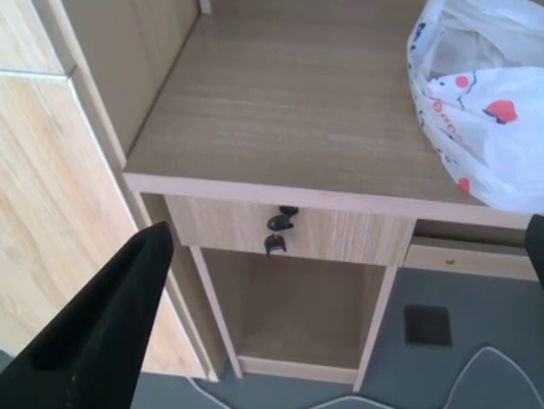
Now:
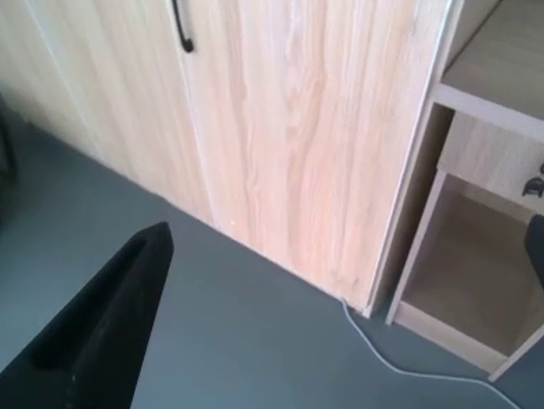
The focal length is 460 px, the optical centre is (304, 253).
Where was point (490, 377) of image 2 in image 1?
[354, 388]
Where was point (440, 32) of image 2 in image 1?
[88, 125]
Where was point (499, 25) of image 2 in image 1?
[186, 75]
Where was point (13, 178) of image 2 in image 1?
out of view
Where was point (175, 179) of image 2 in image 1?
out of view
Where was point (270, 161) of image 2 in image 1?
[14, 283]
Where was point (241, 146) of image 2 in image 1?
out of view
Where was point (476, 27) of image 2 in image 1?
[157, 86]
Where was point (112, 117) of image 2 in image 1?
out of view
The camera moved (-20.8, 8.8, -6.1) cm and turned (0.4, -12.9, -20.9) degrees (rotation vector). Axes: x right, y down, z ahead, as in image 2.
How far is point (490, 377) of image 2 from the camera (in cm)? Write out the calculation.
Same point in image 1: (354, 388)
Lens distortion: small
With the camera's turn undone = (354, 388) rotated by (-0.4, 12.9, 20.9) degrees = (405, 425)
Parallax in x = 405 - 490 = -85 px
Pixels from centre = 405 - 304 = 101 px
Depth = (focal length × move right - pixels from centre × move ahead) / parallax = (460 × (-20.8) - 101 × (-6.1)) / (-85) = (-9568 - (-616.1)) / (-85) = -8951.9 / (-85) = 105.3 cm
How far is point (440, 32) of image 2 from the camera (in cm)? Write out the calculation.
Same point in image 1: (88, 125)
Lens distortion: small
With the camera's turn undone = (88, 125) rotated by (-0.4, 12.9, 20.9) degrees = (256, 90)
Parallax in x = 256 - 440 = -184 px
Pixels from centre = 256 - 304 = -48 px
Depth = (focal length × move right - pixels from centre × move ahead) / parallax = (460 × (-20.8) - (-48) × (-6.1)) / (-184) = (-9568 - 292.8) / (-184) = -9860.8 / (-184) = 53.6 cm
